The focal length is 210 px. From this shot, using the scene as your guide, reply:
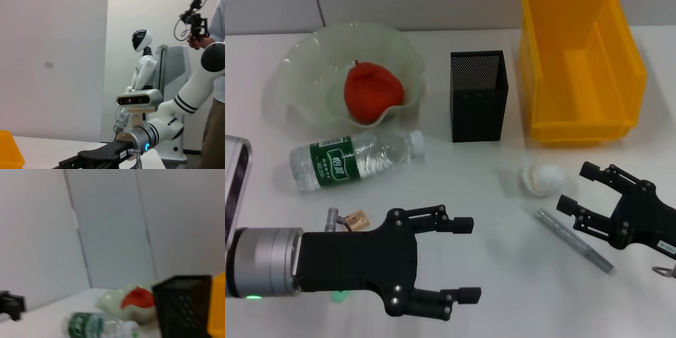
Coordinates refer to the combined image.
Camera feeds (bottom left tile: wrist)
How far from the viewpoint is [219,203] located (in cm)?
49.7

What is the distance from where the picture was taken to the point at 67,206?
0.961m

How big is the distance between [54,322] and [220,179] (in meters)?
0.577

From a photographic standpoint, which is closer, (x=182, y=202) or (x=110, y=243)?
(x=182, y=202)

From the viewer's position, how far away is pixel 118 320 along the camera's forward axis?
0.423 meters

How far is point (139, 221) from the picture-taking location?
69.6 centimetres

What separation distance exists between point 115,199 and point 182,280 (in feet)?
1.482

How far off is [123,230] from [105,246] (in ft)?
0.432

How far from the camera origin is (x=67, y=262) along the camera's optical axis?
3.119 feet

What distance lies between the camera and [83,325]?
16.86 inches

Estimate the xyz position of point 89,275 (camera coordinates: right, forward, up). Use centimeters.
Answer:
(-10.8, 100.3, -10.2)

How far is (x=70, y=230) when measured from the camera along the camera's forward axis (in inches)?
37.97

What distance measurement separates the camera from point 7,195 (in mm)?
829

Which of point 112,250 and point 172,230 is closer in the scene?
point 172,230

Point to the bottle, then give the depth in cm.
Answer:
(95, 326), 41.4 cm

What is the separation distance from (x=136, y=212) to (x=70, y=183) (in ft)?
1.348

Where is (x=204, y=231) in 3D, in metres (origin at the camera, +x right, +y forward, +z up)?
(0.229, 0.539, 0.055)

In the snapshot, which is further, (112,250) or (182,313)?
(112,250)
